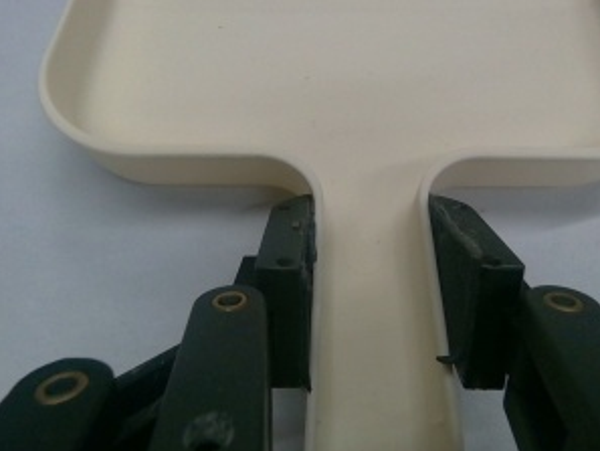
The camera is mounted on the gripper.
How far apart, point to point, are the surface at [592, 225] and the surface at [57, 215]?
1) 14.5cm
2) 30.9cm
1

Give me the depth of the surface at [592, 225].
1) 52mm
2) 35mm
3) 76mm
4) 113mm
4

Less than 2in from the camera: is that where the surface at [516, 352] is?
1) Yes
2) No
2

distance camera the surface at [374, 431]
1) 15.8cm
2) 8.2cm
2

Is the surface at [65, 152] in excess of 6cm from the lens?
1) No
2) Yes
2

